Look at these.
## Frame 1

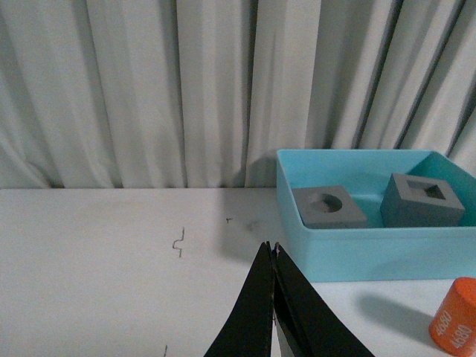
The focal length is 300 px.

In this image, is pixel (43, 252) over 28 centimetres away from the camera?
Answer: Yes.
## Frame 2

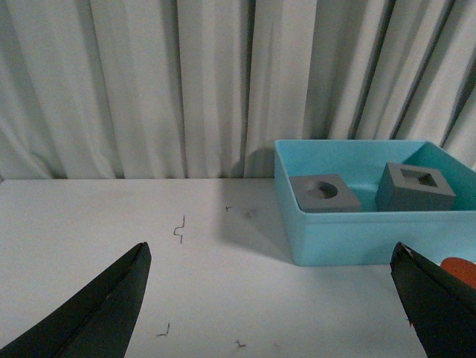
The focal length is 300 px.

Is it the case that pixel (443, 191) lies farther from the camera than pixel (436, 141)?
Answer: No.
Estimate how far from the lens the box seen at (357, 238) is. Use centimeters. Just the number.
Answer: 40.3
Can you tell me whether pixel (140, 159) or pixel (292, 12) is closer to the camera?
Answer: pixel (292, 12)
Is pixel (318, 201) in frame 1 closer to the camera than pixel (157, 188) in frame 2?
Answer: Yes.
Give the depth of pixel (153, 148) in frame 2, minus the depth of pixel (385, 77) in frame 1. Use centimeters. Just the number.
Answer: 9.2
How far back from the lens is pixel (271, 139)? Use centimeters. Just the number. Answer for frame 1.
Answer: 56.0
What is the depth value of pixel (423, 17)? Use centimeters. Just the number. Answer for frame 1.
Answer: 44.7
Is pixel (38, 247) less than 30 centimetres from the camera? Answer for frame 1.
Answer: No.
